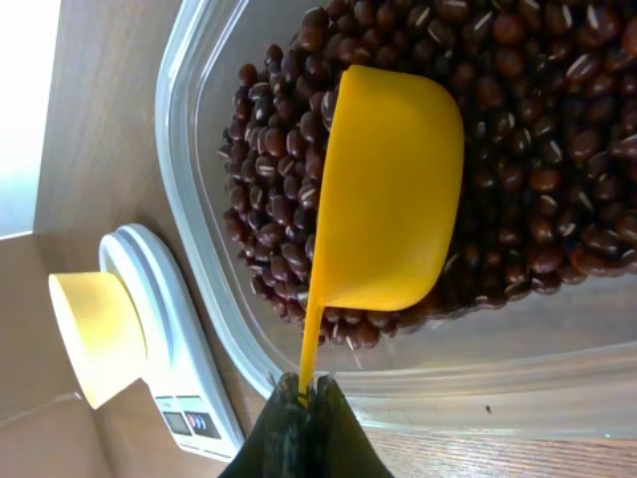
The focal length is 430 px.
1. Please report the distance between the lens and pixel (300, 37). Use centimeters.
Roughly 11.6 centimeters
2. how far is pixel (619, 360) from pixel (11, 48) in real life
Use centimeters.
Roughly 62.2 centimeters
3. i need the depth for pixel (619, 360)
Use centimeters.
Roughly 12.5 centimeters
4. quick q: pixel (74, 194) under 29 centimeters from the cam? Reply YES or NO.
NO
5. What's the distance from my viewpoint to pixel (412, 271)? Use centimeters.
Roughly 9.9 centimeters
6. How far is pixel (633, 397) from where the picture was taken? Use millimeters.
Roughly 124 millimeters
